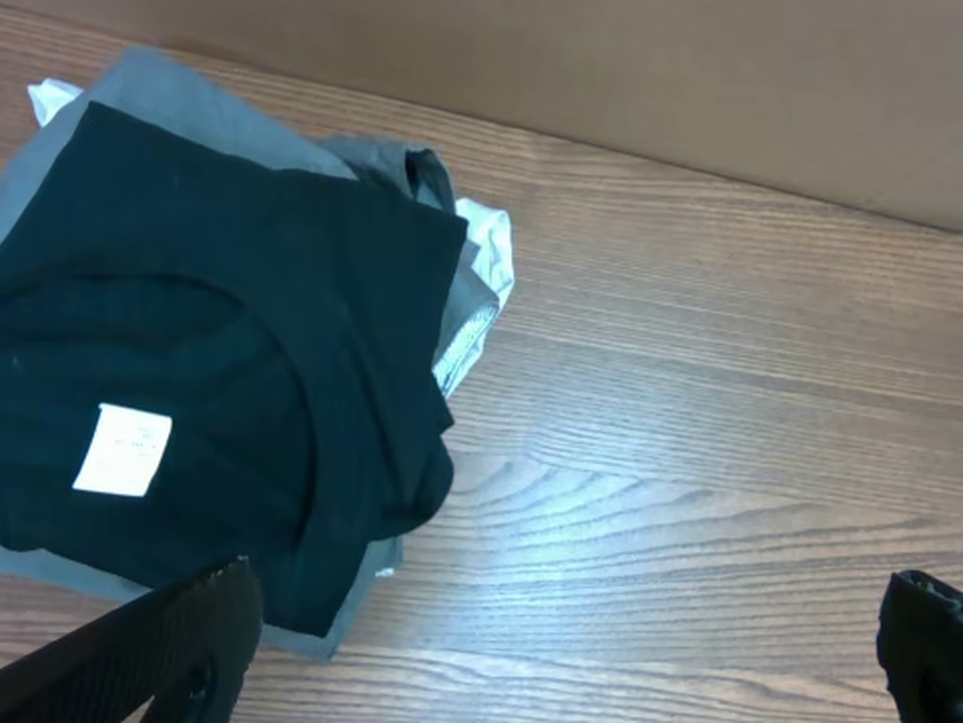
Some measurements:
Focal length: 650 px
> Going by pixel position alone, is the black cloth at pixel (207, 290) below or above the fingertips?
In the photo, the black cloth at pixel (207, 290) is above the fingertips.
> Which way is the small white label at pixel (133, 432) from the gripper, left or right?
Left, as far as I can tell.
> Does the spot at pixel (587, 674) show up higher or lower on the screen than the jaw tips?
The spot at pixel (587, 674) is lower in the picture.
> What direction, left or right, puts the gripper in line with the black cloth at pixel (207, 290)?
Left!
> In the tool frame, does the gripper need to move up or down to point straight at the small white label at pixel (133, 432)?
Move down.
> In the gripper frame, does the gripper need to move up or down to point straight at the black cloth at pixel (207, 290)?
Shift down.
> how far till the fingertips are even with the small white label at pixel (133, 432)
Still 0.155 meters.
